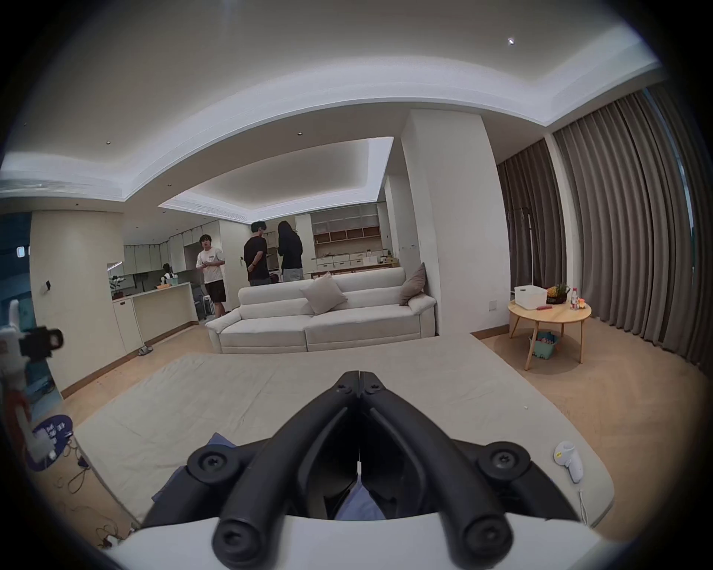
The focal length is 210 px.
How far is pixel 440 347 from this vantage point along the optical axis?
1.013 m

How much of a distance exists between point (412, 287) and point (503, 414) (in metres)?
1.711

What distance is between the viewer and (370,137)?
6.985 ft

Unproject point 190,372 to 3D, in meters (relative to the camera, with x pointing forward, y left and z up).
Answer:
(0.946, 0.994, -0.521)

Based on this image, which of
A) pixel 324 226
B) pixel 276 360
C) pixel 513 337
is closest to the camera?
pixel 276 360

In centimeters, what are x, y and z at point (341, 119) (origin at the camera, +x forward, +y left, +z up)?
(169.1, 15.1, 165.3)

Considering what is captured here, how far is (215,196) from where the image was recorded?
3.678m

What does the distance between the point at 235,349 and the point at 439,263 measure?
2432 millimetres

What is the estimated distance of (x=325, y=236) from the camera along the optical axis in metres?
5.939

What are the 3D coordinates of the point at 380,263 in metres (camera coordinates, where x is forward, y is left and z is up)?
(4.087, -0.464, 0.428)

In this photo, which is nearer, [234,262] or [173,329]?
[173,329]

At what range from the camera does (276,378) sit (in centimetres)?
89.8

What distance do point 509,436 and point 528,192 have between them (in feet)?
11.909

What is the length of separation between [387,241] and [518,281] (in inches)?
142.53

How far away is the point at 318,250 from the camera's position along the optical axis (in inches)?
236.78

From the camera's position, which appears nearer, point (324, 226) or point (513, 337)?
point (513, 337)

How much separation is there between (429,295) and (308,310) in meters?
1.441

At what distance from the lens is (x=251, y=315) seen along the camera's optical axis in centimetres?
265.7

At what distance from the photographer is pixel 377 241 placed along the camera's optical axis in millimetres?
5895

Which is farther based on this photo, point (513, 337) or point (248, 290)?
point (248, 290)

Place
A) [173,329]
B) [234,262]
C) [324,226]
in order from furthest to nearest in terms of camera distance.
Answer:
[324,226], [234,262], [173,329]

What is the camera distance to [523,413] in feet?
1.429

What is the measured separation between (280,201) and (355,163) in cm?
269.3
